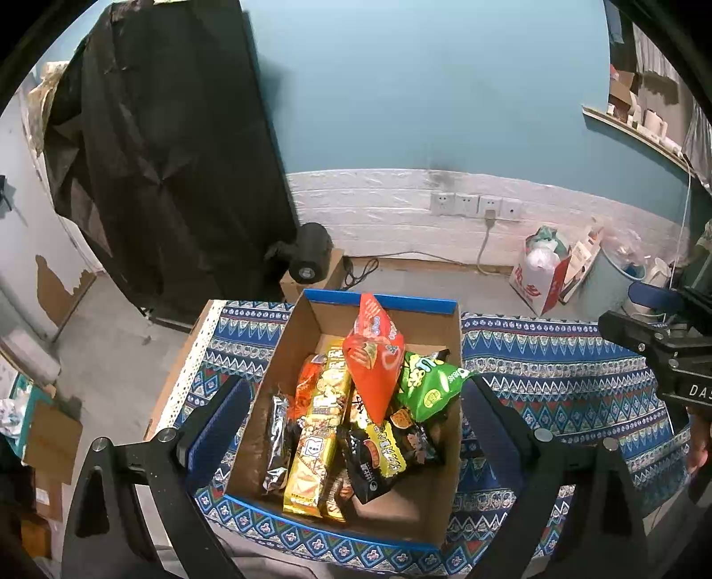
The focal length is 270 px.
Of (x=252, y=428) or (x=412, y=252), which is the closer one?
(x=252, y=428)

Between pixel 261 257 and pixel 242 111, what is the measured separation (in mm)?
465

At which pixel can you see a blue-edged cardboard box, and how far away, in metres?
(434,490), 0.278 metres

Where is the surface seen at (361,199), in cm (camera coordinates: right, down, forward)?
(2.5, -35.6, 92.7)

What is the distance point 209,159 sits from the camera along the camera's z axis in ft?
1.73

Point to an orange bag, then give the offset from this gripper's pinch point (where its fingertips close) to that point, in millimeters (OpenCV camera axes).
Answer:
(372, 356), offset (16, 16, 111)

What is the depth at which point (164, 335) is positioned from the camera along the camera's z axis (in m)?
1.02

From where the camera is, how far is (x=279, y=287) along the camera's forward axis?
38.97 inches

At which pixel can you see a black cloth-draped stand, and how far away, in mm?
(169, 156), 415 mm

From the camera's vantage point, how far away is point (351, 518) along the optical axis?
27.0 cm

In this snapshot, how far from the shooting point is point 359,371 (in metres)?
0.24

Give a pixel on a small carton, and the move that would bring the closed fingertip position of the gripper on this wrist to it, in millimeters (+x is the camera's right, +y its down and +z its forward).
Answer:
[334,271], offset (-73, -139, 882)

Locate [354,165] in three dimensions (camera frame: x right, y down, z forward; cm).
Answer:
(0.0, -44.7, 83.6)

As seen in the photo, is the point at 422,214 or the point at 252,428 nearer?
the point at 252,428

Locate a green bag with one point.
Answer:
(430, 388)

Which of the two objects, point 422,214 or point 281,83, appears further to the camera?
point 422,214

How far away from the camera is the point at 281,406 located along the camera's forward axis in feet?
1.05

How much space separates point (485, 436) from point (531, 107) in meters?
0.92

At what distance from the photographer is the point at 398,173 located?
2.714 feet

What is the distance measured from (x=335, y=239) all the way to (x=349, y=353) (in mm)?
901

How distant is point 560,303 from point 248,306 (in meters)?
1.10

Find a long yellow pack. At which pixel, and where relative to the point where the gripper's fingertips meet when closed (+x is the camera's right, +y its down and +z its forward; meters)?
[318, 428], offset (-0.040, 0.108, 0.149)

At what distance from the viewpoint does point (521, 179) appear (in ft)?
2.38
